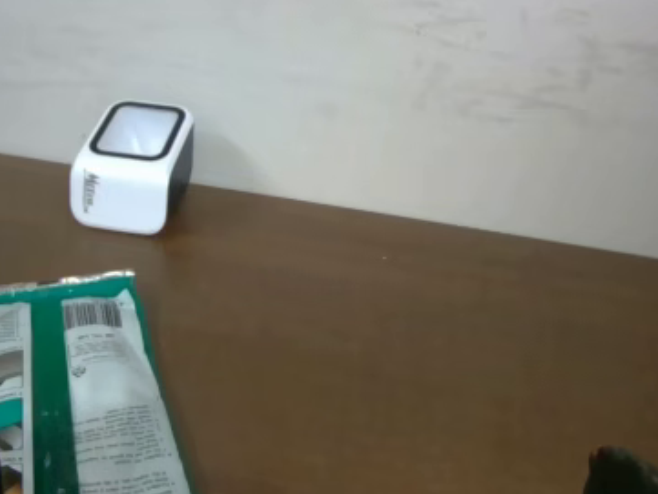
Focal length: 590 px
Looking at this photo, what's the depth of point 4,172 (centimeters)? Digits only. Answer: 61.8
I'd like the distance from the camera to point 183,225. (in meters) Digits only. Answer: 0.558
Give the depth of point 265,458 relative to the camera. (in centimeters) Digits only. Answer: 31.8
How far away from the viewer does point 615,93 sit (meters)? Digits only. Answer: 0.554
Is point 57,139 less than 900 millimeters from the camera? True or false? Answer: True
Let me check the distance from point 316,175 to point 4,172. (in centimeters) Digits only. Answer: 34.0
